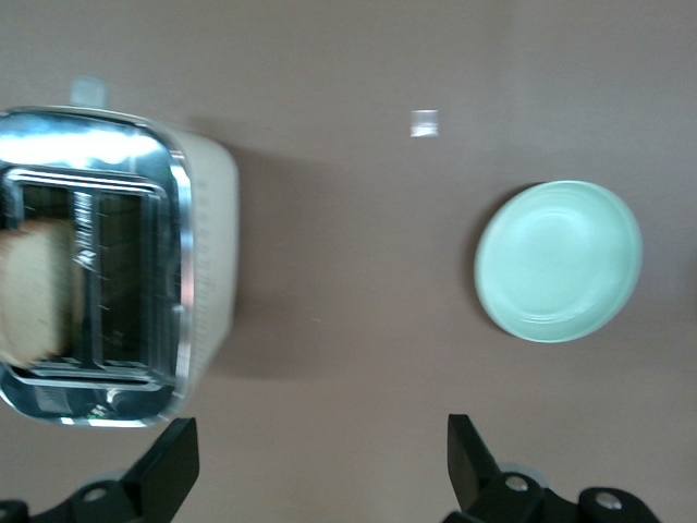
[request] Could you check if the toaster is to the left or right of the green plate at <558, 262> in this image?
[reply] left
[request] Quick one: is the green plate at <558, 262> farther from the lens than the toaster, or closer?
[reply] farther
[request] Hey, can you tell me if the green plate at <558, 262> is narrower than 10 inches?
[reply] yep
